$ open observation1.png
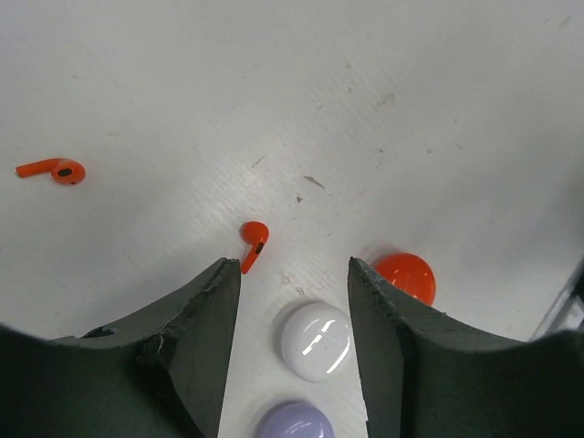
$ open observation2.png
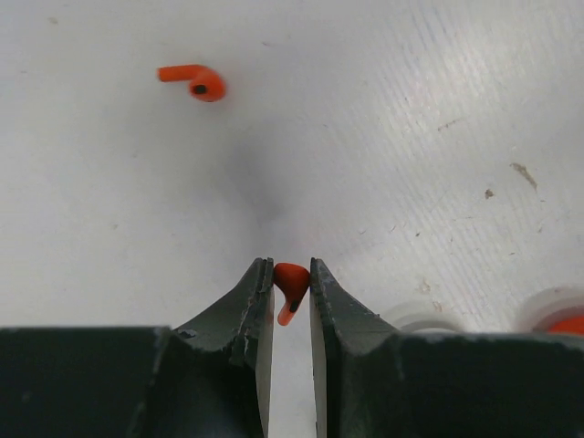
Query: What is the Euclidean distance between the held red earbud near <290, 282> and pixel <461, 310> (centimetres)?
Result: 9.4
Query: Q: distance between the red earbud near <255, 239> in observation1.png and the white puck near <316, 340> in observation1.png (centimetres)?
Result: 7.2
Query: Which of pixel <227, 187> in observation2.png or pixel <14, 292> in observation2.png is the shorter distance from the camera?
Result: pixel <227, 187> in observation2.png
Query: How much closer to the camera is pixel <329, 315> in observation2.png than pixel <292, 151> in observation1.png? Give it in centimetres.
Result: 14.9
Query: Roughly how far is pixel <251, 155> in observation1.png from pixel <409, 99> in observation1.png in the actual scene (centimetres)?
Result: 12.9
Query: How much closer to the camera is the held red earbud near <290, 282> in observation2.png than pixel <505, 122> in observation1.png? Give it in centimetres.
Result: 15.3
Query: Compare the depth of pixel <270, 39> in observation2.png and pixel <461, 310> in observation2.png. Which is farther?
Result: pixel <461, 310> in observation2.png
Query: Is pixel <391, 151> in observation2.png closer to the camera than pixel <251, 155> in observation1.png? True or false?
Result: True.
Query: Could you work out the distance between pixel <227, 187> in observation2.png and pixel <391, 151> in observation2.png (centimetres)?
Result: 7.8
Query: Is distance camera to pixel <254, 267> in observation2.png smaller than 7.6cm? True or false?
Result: False.
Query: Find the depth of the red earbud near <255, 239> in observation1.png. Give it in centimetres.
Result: 21.9
